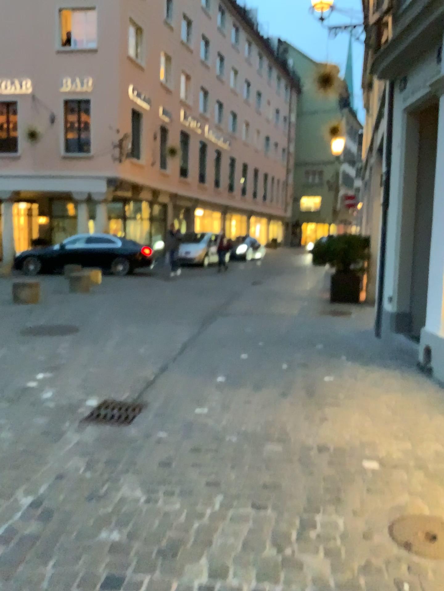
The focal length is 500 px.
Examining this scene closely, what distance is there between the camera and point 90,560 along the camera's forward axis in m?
1.97

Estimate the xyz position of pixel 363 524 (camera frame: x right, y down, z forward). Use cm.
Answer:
(64, 107, 225)

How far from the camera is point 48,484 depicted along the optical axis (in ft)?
8.60

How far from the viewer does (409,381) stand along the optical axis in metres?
4.53

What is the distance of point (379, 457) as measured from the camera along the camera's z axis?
9.70 feet

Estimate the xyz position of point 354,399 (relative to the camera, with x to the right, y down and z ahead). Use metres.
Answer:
(1.07, 0.89, 4.02)

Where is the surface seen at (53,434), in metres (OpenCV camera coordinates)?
(-1.11, 0.96, 3.29)

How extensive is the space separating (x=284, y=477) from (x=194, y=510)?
0.58 metres

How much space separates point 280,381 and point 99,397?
161 centimetres

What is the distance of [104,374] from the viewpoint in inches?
186

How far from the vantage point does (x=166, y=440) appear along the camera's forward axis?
322 centimetres

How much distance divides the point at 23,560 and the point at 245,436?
161cm

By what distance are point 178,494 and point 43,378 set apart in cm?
238

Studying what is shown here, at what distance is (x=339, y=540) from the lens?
2.12 m

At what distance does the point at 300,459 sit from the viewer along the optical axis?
2930 mm

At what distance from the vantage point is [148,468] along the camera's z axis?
9.27ft

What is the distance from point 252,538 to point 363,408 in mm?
1927
